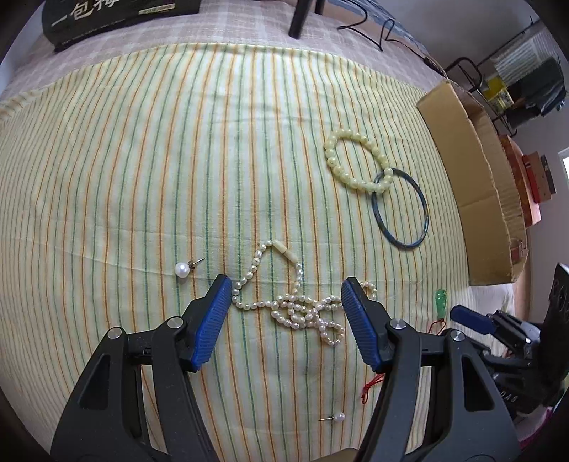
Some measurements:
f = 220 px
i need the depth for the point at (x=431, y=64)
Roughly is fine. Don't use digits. Thirteen inches.
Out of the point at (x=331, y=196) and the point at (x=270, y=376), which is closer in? The point at (x=270, y=376).
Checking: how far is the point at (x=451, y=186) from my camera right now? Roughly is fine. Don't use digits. Eight inches.
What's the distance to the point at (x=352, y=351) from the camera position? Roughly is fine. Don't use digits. Five inches.
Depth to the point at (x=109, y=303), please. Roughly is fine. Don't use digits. Four inches.
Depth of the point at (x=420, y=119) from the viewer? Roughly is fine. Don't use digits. Nine inches.
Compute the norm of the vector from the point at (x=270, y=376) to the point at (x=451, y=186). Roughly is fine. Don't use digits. Eleven inches.
